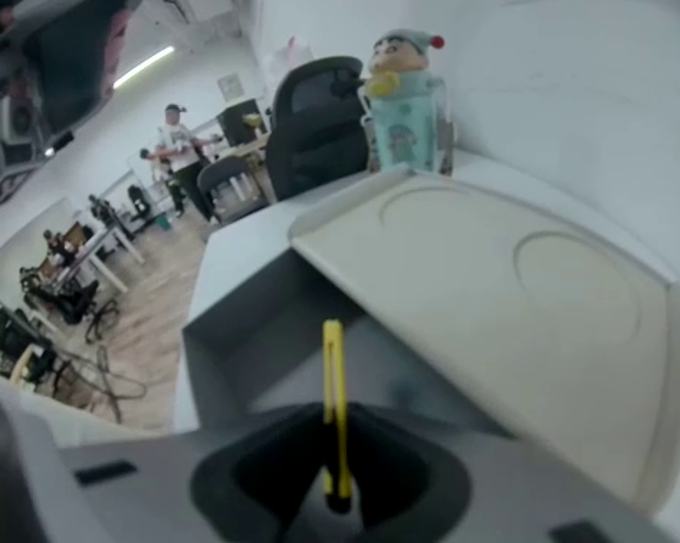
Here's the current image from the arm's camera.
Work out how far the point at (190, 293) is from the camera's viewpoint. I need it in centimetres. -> 162.8 cm.
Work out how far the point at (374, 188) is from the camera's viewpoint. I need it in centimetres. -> 18.0 cm.
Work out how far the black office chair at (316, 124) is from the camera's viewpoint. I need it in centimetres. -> 33.4 cm.
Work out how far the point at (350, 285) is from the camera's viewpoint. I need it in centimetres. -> 11.5 cm.
